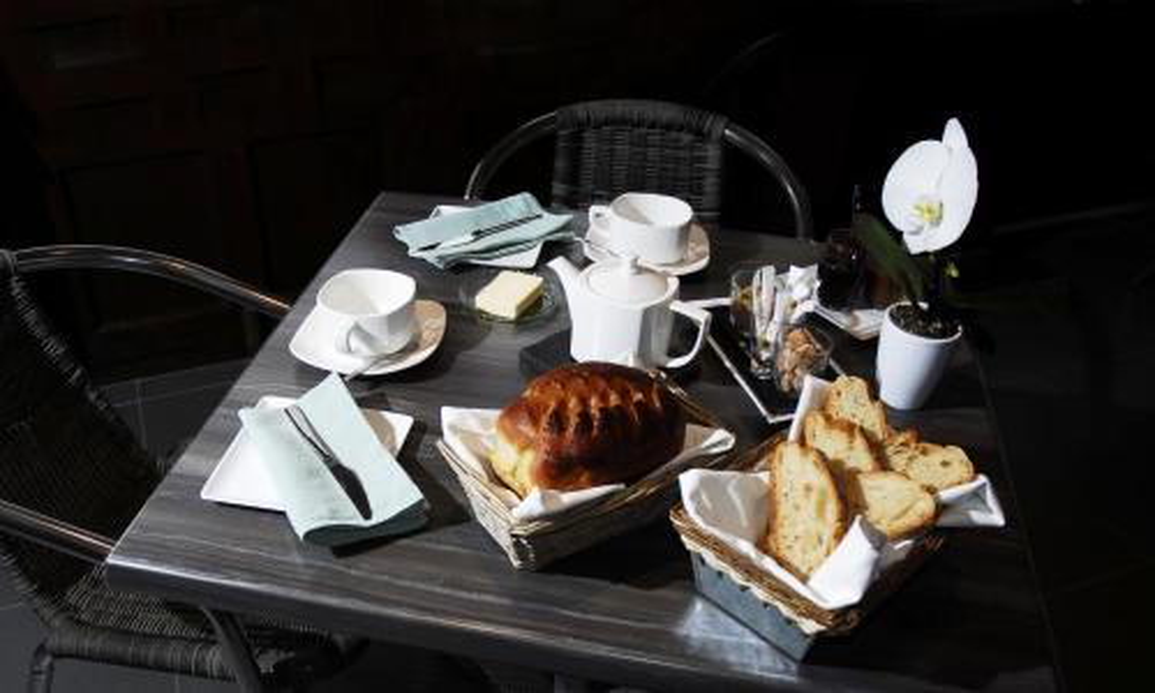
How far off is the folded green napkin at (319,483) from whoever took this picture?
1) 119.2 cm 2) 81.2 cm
1
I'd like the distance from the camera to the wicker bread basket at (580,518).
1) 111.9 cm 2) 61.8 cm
1
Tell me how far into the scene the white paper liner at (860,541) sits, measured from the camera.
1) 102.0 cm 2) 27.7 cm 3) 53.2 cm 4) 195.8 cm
1
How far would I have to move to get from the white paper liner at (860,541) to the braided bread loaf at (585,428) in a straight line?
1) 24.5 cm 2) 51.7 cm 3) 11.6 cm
1
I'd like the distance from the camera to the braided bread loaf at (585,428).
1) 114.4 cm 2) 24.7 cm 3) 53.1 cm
1
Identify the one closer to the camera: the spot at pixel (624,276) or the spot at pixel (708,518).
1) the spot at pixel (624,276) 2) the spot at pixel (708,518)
2
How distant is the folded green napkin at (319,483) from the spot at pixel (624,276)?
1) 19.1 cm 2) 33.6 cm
2
